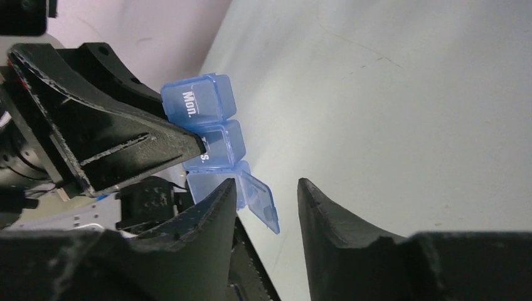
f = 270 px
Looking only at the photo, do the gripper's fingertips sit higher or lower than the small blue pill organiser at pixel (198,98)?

lower

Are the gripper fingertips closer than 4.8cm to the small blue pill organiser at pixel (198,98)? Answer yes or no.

no

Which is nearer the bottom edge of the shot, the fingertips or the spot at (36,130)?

the fingertips

